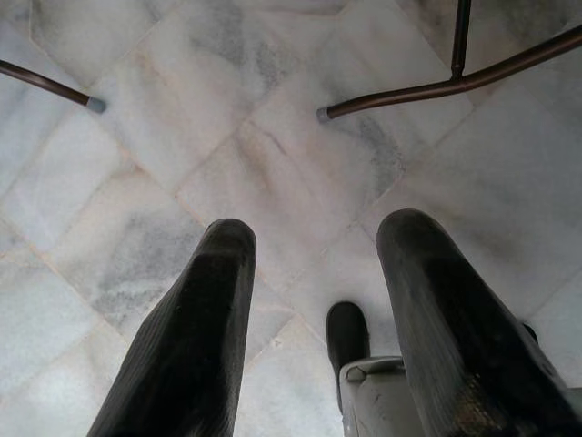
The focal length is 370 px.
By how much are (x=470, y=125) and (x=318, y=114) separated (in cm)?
27.7

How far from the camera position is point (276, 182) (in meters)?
0.682

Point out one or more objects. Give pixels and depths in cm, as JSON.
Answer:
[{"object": "tiled floor", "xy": [273, 155], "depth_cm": 68.8}, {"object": "metal bench legs", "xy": [436, 87], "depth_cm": 53.7}]

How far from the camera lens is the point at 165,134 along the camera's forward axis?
704 mm

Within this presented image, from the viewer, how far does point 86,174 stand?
707mm

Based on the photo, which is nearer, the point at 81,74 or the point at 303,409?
the point at 303,409

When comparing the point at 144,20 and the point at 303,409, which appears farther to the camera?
the point at 144,20

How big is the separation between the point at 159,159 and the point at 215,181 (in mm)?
118

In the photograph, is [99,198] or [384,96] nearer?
[384,96]

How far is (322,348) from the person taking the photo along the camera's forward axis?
644mm

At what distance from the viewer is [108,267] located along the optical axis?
0.686 m

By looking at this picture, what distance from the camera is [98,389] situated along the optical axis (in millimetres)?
667

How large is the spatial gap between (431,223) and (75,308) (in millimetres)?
752

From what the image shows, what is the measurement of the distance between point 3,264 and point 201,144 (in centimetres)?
44.3

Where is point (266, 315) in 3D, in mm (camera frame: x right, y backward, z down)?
(-49, -656, 169)

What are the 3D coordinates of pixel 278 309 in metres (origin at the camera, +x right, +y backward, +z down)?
(-0.028, -0.656, 0.159)

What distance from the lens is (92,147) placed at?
2.334ft

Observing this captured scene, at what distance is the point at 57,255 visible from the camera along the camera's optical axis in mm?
696
